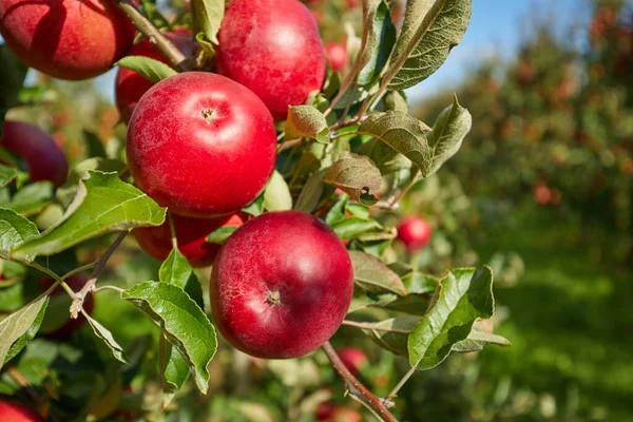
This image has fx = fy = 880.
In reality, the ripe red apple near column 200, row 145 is 7.6 centimetres wide.
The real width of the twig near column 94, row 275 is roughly 0.4 centimetres.
